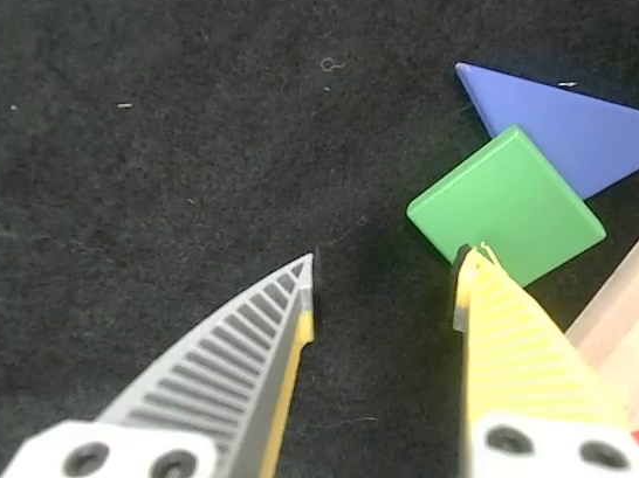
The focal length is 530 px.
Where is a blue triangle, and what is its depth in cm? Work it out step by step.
Pixel: (595, 139)
Opposite edges: (560, 172), (580, 95)
Size in pixels = √((580 - 560)² + (172 - 95)²) = 80 px
Actual size ≈ 2.0 cm
Distance = focal length · actual size / size in pixels = 530 · 2.0 / 80 = 13.2 cm
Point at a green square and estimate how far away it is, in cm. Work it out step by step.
Pixel: (506, 200)
Opposite edges: (459, 166), (548, 271)
Size in pixels = √((548 - 459)² + (271 - 166)²) = 138 px
Actual size ≈ 3.7 cm
Distance = focal length · actual size / size in pixels = 530 · 3.7 / 138 = 14.2 cm
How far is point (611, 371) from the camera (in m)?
0.150
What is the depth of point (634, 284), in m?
0.149
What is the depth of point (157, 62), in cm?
13.6
